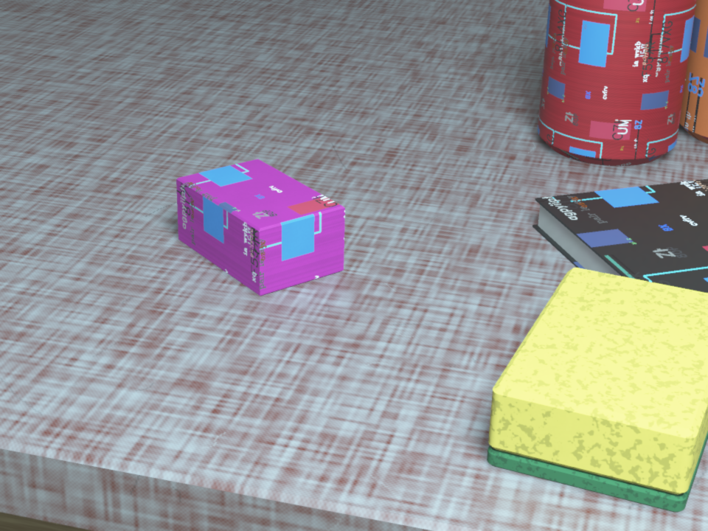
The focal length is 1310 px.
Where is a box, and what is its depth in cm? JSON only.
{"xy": [261, 226], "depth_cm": 51.8}
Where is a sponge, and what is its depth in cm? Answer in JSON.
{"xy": [608, 391], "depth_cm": 41.1}
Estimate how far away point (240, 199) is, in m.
0.541
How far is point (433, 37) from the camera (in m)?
0.873
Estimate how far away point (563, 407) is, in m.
0.405
